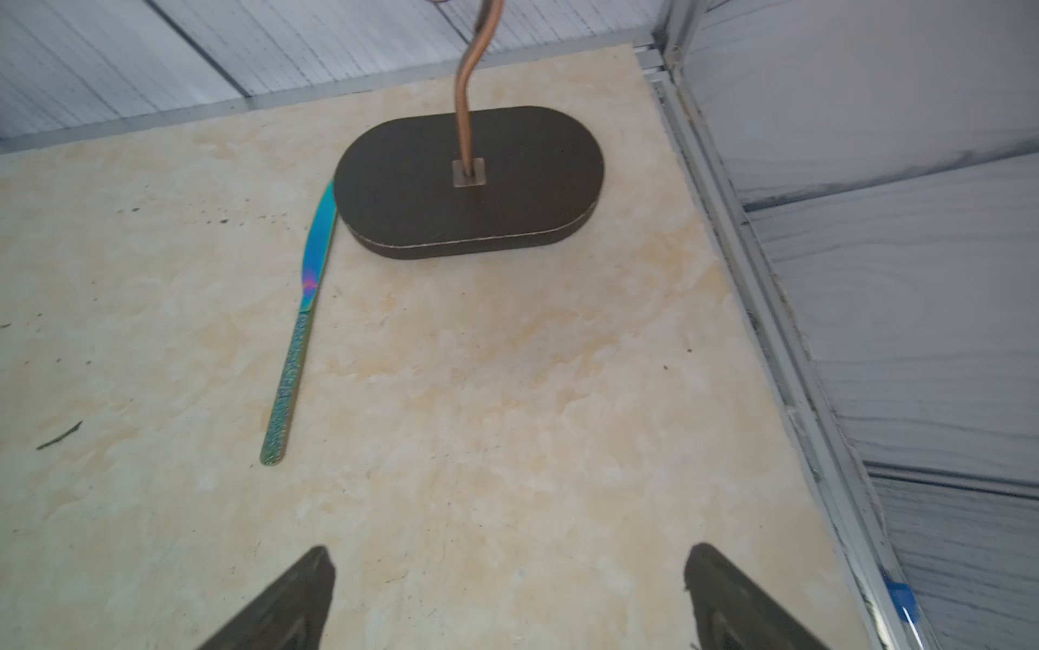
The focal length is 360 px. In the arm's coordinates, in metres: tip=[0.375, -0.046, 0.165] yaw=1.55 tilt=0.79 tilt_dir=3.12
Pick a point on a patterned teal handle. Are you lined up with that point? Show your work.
Patterned teal handle: at (276, 439)
Going straight down, the gripper lands at: (513, 507)
Offset right in the picture ≈ -0.163 m
Offset up in the picture ≈ 0.040 m
Picture right, in the arm's axes = (cos(yaw), sin(yaw)) = (cos(1.55), sin(1.55)) = (0.021, 1.000)
Picture up, in the arm's axes = (-sin(yaw), cos(yaw)) = (-1.000, 0.021)
Move = offset right * picture right + offset up * picture up = -0.163 * (0.021, 1.000) + 0.040 * (-1.000, 0.021) = (-0.043, -0.162) m
New position = tip + move = (0.375, -0.046) + (-0.043, -0.162) = (0.332, -0.208) m
Length of the move = sqrt((-0.043)^2 + (-0.162)^2) = 0.168 m
Lined up (within 0.02 m)? 0.168 >= 0.02, so no
